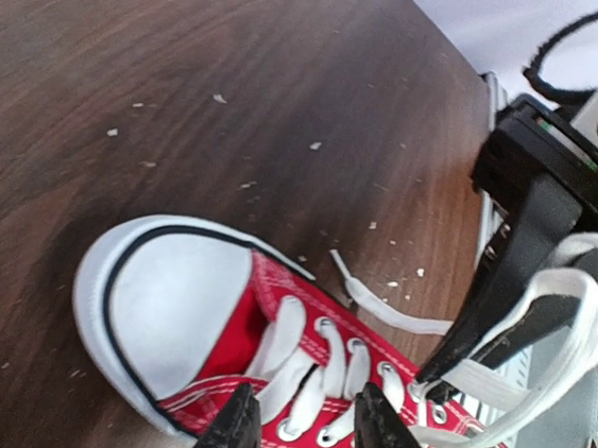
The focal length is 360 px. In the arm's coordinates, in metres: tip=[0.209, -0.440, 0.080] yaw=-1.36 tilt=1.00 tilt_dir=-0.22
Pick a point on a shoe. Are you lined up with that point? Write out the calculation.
Shoe: pixel (192, 309)
Going straight down, the gripper lands at: (269, 394)
Gap right in the image ≈ -0.028 m
Gap up in the image ≈ 0.026 m
Image right, in the arm's axes = (cos(yaw), sin(yaw)) = (cos(-1.36), sin(-1.36)) = (0.209, -0.978)
Image up, in the arm's axes = (-sin(yaw), cos(yaw)) = (0.978, 0.209)
Move = gap right * image right + gap up * image up = -0.028 * (0.209, -0.978) + 0.026 * (0.978, 0.209) = (0.020, 0.033) m
Goal = tip + move = (0.209, -0.440) + (0.020, 0.033) = (0.229, -0.407) m
Distance to move = sqrt(0.020^2 + 0.033^2) = 0.039 m
Lined up (within 0.02 m)? 0.039 >= 0.02, so no
